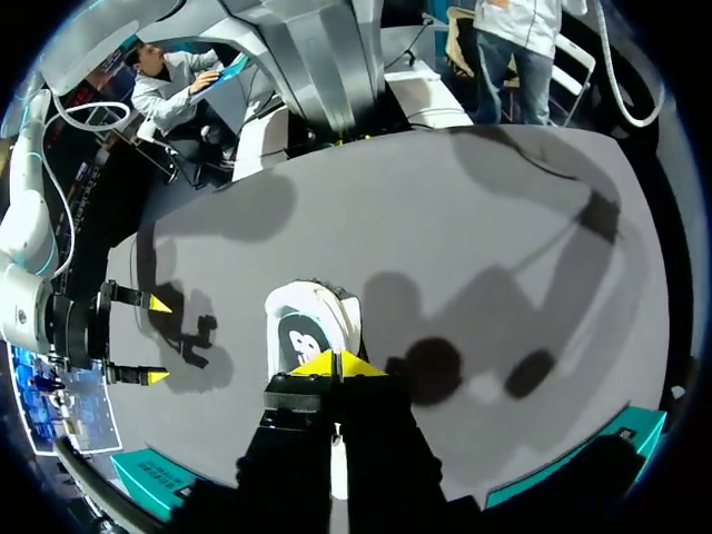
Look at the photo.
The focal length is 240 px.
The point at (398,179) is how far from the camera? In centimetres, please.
33.3 centimetres.
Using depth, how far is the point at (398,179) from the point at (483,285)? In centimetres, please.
19.5 centimetres.
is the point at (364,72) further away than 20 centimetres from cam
Yes.
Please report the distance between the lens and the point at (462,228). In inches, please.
11.6 inches.
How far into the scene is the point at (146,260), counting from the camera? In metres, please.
0.429 metres.
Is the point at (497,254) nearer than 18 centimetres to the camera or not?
No.
